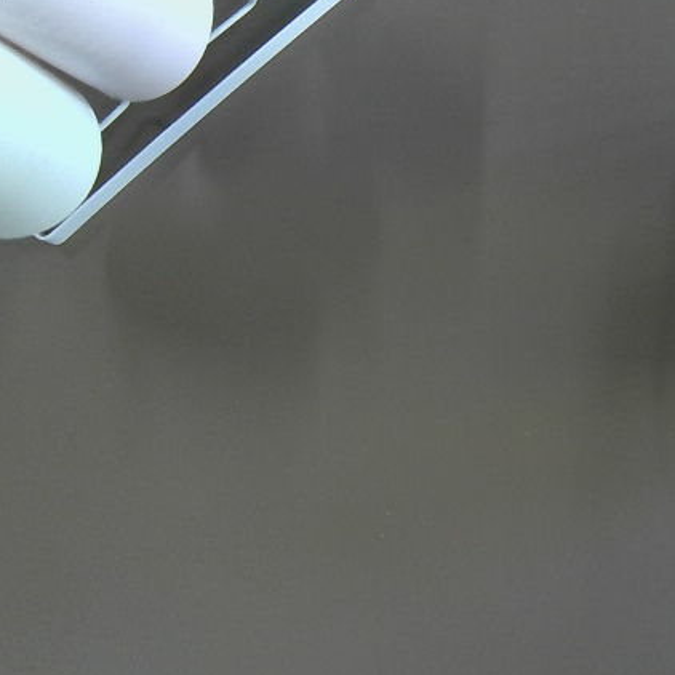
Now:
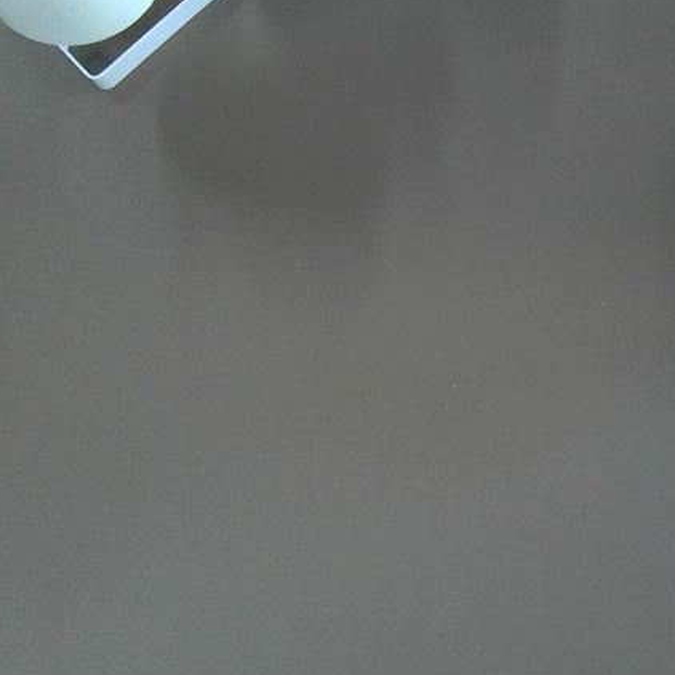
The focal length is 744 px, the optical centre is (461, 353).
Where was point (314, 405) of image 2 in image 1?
[256, 538]
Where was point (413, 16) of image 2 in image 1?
[345, 169]
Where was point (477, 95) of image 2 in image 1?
[406, 240]
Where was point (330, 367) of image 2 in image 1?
[271, 501]
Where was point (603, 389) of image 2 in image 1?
[531, 515]
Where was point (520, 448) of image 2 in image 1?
[453, 574]
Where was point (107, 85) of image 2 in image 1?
[58, 241]
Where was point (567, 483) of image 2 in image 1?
[498, 607]
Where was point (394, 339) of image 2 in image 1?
[331, 473]
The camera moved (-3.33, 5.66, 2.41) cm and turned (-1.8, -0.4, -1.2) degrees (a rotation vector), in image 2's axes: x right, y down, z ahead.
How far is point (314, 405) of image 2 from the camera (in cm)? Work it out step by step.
Match in image 1: (256, 538)
Lens distortion: small
With the camera's turn undone = (256, 538) rotated by (1.8, 0.4, 1.2) degrees = (259, 509)
Disparity in y = 509 - 405 = 104 px
Pixels from centre = 509 - 353 = 156 px
Depth = (focal length * move down - pixels from centre * move ahead) / disparity = (744 * 5.66 - 156 * 2.41) / 104 = (4211.04 - 375.96) / 104 = 3835.08 / 104 = 36.9 cm
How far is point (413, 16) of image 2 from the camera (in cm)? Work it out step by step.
Match in image 1: (345, 169)
Lens distortion: small
With the camera's turn undone = (345, 169) rotated by (1.8, 0.4, 1.2) degrees = (354, 142)
Disparity in y = 142 - 16 = 126 px
Pixels from centre = 142 - 353 = -211 px
Depth = (focal length * move down - pixels from centre * move ahead) / disparity = (744 * 5.66 - (-211) * 2.41) / 126 = (4211.04 - (-508.51)) / 126 = 4719.55 / 126 = 37.5 cm
